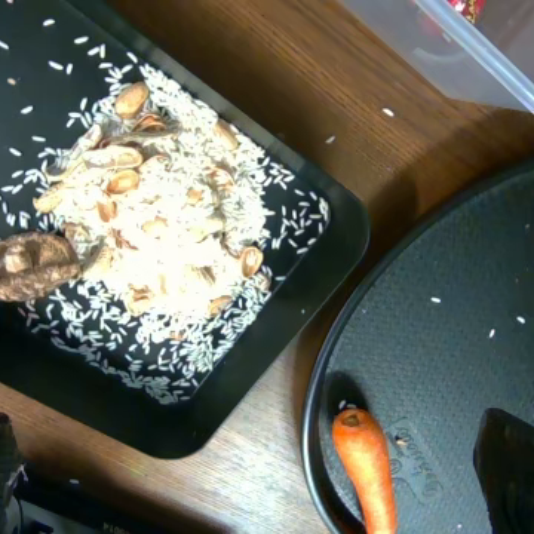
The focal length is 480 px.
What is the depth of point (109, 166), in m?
0.248
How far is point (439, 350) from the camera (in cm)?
32.5
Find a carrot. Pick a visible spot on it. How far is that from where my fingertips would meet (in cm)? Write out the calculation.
Where the fingertips would meet: pixel (245, 438), depth ≈ 9.5 cm
Carrot: pixel (359, 439), depth ≈ 31.6 cm
Ahead = object depth − fingertip depth = 31.6 − 9.5 = 22.1 cm
Right of the fingertips ≈ 7.3 cm
Down from the fingertips ≈ 7.9 cm
Straight-line distance = √(ahead² + right² + down²) = √(22.1² + 7.3² + 7.9²) = 24.6 cm
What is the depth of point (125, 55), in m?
0.240
